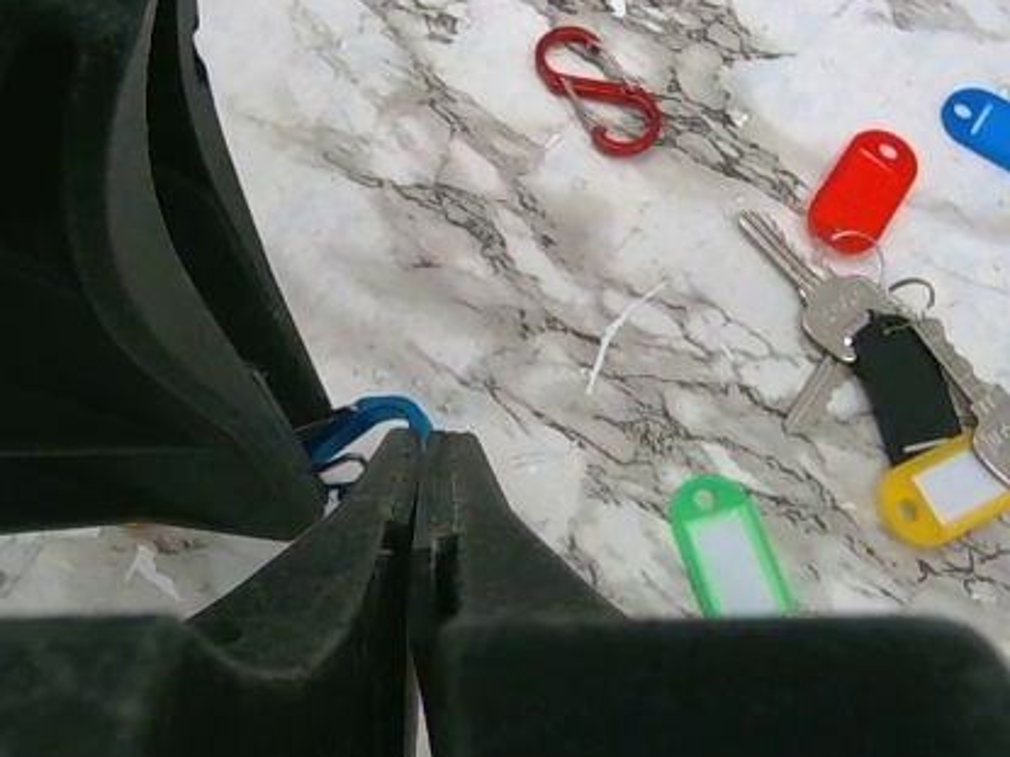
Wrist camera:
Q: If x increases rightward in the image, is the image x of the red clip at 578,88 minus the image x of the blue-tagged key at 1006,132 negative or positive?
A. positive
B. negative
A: B.
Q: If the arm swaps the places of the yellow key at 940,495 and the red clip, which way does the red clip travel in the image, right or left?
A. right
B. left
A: A.
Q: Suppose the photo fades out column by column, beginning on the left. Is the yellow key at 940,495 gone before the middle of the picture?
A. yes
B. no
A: B.
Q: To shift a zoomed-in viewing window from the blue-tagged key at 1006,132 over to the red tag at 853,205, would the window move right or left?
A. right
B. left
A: B.
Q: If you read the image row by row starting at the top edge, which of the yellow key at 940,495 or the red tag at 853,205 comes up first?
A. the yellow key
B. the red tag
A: B.
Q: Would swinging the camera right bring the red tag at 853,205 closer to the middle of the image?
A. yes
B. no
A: A.
